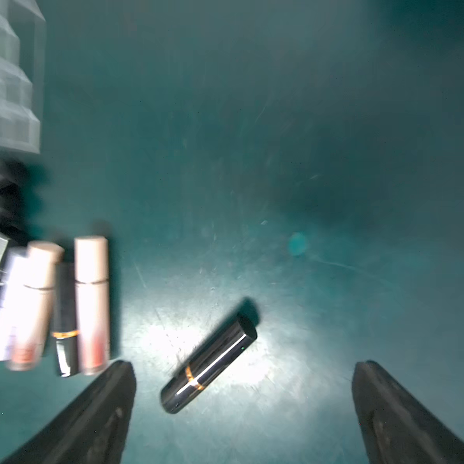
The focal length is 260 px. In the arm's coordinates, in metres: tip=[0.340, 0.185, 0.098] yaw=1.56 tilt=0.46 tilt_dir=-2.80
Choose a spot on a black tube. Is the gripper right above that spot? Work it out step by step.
Black tube: at (223, 348)
Where the gripper would land: (261, 299)
Gap right in the image ≈ -0.024 m
Gap up in the image ≈ -0.028 m
Image right, in the arm's axes = (cos(yaw), sin(yaw)) = (cos(1.56), sin(1.56)) = (0.011, 1.000)
Image up, in the arm's axes = (-sin(yaw), cos(yaw)) = (-1.000, 0.011)
Move = gap right × image right + gap up × image up = -0.024 × (0.011, 1.000) + (-0.028) × (-1.000, 0.011) = (0.028, -0.024) m
Goal = tip + move = (0.340, 0.185) + (0.028, -0.024) = (0.368, 0.161) m
Distance to move = √(0.028² + (-0.024)²) = 0.037 m
Lined up (within 0.02 m)? 0.037 ≥ 0.02, so no
